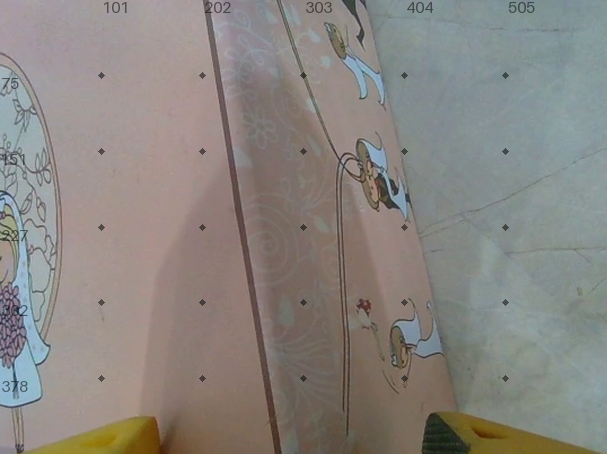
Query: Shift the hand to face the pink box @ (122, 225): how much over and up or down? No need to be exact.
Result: 4 cm left and 4 cm up
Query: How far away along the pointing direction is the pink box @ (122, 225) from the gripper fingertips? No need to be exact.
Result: 3 cm
